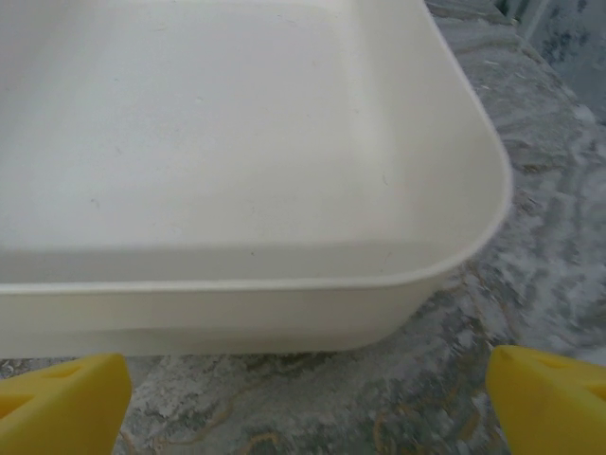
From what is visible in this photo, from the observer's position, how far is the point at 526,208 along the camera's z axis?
20.6cm

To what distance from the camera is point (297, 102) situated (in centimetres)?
25.0

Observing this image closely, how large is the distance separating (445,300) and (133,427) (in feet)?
0.456

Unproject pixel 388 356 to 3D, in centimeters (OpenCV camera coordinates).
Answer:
(3.5, 5.4, 15.4)

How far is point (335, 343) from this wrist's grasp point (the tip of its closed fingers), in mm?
41

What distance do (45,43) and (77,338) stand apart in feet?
0.830

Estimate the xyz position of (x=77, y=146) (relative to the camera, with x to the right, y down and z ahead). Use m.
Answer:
(-0.135, -0.048, 0.217)

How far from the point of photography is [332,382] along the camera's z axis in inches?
5.79

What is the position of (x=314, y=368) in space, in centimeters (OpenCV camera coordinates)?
(0.4, 5.7, 15.0)

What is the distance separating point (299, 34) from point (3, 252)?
25.9 centimetres

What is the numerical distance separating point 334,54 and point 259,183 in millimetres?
148

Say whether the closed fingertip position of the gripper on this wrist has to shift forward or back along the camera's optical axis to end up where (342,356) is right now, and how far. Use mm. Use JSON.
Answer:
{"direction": "forward", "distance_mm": 60}

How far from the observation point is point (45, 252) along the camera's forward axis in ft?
0.571

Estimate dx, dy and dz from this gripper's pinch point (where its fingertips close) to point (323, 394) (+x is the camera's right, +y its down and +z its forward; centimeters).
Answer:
(0.6, 3.0, 5.1)

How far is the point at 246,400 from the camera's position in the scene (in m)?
0.142

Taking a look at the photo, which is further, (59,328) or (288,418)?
(288,418)

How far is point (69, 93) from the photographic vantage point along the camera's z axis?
0.247 metres

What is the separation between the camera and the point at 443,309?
0.168 m

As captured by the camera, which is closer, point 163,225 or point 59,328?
point 59,328

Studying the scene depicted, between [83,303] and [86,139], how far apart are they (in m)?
0.168

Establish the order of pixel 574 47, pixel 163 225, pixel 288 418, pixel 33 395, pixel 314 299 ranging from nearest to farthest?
pixel 33 395, pixel 314 299, pixel 288 418, pixel 163 225, pixel 574 47

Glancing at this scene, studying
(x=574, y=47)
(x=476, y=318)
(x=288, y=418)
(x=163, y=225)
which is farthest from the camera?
(x=574, y=47)

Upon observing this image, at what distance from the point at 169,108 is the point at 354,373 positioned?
0.651 feet

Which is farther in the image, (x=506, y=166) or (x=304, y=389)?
(x=304, y=389)

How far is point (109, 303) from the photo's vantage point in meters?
0.091

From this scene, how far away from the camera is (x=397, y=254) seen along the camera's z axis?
0.579 feet

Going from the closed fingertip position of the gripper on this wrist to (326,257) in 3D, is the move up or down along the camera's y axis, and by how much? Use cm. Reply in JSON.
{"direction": "up", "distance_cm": 2.1}
